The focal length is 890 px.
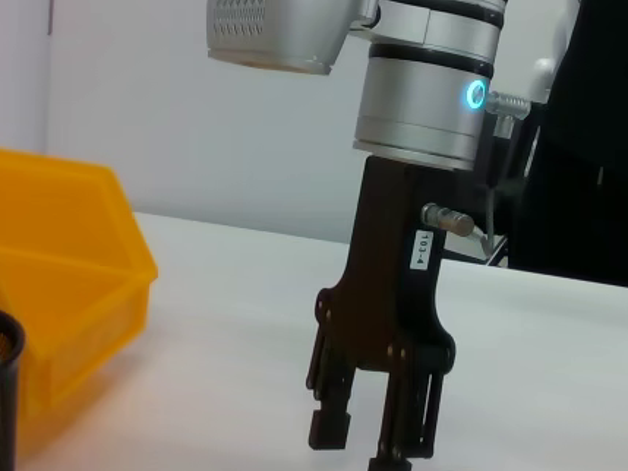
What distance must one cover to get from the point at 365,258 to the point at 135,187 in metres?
0.549

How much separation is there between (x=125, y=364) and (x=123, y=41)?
1.290 feet

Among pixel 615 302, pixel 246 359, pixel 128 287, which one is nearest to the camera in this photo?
pixel 128 287

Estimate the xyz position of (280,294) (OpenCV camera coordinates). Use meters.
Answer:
(-0.026, 0.046, 0.700)

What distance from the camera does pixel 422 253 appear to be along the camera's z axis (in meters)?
0.363

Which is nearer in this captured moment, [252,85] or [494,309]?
[494,309]

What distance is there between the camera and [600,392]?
59.4 centimetres

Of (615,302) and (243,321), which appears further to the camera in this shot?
(615,302)

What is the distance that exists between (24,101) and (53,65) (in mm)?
51

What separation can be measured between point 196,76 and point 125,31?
0.255 ft

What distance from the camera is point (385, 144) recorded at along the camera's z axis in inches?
13.63

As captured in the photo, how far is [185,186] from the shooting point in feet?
2.893

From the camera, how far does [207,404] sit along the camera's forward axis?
52.0 centimetres

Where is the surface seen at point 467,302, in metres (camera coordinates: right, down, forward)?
(0.126, 0.055, 0.729)

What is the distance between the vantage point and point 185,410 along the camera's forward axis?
51.0 cm

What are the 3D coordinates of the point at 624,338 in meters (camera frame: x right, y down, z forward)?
(0.241, 0.080, 0.692)

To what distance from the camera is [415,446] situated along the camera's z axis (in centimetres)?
37.0

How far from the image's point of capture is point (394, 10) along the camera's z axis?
13.37 inches

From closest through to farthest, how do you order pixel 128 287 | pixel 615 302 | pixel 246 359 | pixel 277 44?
pixel 277 44, pixel 128 287, pixel 246 359, pixel 615 302

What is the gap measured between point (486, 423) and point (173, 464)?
19.0 cm

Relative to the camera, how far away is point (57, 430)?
47.8cm

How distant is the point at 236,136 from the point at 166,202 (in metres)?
0.098
